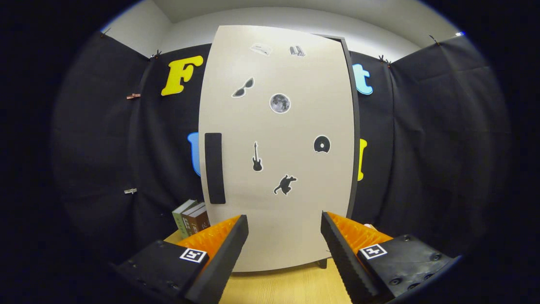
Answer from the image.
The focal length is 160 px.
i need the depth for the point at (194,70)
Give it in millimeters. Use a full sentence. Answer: The estimated depth of the point at (194,70) from the camera is 818 mm.
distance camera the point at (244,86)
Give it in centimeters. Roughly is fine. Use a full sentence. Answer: The point at (244,86) lies at roughly 29 cm from the camera.
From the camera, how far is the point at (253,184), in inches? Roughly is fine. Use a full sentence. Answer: The point at (253,184) sits 12 in from the camera.
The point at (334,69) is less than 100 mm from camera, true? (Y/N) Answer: N.
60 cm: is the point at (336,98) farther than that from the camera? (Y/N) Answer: N.
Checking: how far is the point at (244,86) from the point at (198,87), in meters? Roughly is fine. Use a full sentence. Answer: The straight-line distance between the point at (244,86) and the point at (198,87) is 0.73 m.
